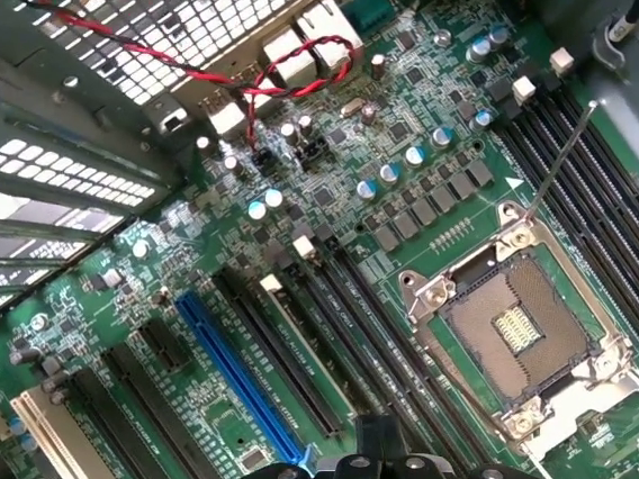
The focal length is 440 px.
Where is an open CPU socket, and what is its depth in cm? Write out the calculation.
Position in the image: (519, 326)
Endpoints: (466, 257), (580, 421)
Apparent size = sqrt((580 - 466)**2 + (421 - 257)**2) = 200 px
Real size ~ 8.8 cm
Distance from the camera = focal length * real size / apparent size = 440 * 8.8 / 200 = 19.4 cm
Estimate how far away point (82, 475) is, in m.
0.190
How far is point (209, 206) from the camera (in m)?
0.205
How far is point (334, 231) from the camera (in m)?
0.204
